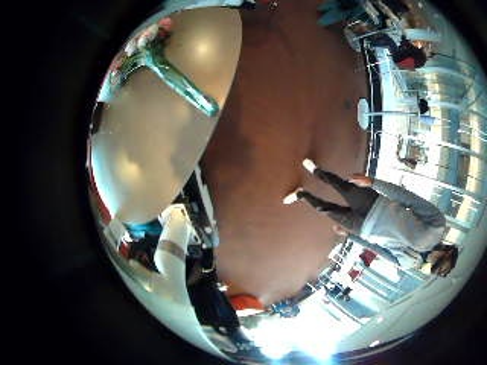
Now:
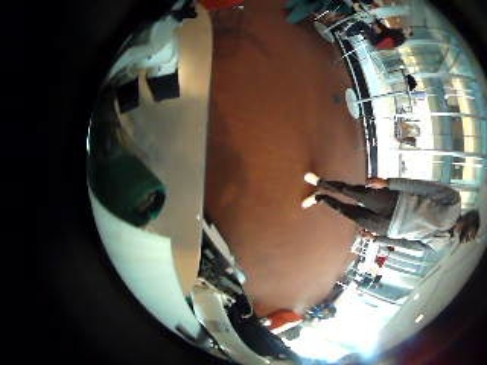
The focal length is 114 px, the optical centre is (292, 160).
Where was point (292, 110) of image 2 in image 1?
[302, 106]
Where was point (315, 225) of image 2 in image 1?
[299, 218]
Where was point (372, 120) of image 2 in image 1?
[377, 134]
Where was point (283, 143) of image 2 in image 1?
[287, 133]
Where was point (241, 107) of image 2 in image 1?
[257, 93]
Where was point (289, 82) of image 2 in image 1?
[305, 81]
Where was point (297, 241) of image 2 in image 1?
[278, 227]
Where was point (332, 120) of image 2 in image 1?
[338, 124]
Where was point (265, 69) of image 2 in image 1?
[286, 64]
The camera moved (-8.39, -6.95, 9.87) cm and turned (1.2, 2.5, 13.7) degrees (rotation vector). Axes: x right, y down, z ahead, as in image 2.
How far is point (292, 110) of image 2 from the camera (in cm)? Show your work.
Match in image 1: (302, 106)
Lens distortion: small
Corrected for the turn = (302, 106) rotated by (-1.2, -2.5, -13.7) degrees = (284, 109)
Disparity in x = 284 - 292 = -8 px, too small to triangulate
Depth by eye ≈ 107.9 cm
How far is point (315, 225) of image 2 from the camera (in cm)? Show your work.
Match in image 1: (299, 218)
Lens distortion: too large to triangulate
Depth by eye ≈ 136.6 cm
